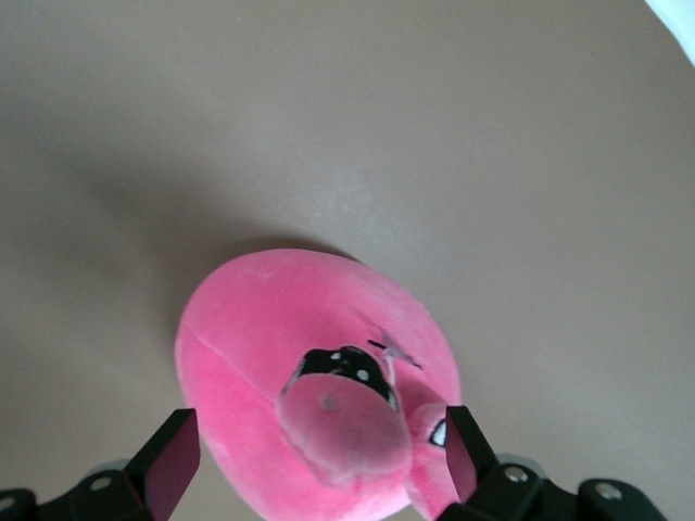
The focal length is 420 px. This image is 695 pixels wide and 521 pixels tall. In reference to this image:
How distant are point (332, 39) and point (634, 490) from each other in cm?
28.6

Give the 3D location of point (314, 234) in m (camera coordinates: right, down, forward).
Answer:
(-0.026, -0.020, 0.306)

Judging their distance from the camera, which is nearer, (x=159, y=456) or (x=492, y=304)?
(x=159, y=456)

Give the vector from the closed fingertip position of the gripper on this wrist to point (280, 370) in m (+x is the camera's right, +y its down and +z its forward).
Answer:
(-0.022, -0.009, 0.033)

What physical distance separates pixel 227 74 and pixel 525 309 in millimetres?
293

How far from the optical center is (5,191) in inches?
10.25

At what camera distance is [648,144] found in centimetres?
34.8

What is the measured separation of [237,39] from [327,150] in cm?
9.1

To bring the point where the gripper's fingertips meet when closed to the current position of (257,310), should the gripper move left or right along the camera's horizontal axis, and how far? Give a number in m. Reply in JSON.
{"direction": "left", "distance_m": 0.038}

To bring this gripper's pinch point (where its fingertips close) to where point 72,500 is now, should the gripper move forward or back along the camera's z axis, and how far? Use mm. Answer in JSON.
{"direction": "back", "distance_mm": 66}

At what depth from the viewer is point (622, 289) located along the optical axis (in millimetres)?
372

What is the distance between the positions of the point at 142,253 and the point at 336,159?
0.485 ft

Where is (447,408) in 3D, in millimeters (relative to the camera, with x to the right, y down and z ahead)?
(34, 51, 146)

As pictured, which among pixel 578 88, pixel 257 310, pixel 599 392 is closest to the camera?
pixel 257 310

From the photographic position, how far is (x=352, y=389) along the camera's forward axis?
0.526ft

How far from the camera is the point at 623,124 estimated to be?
1.115ft

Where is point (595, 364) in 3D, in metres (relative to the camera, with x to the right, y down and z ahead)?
(0.225, 0.094, 0.382)

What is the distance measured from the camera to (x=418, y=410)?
0.575 feet

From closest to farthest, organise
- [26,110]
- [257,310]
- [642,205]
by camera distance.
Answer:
[257,310]
[26,110]
[642,205]

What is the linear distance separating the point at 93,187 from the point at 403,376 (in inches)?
9.01

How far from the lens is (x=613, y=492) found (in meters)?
0.09

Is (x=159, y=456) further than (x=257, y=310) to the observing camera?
No

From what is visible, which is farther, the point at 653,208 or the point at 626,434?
the point at 626,434

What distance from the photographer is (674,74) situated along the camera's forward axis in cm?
34.0

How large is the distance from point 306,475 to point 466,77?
0.28 meters

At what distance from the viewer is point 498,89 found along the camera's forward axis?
0.31 m

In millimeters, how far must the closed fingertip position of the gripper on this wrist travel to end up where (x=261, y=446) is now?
53
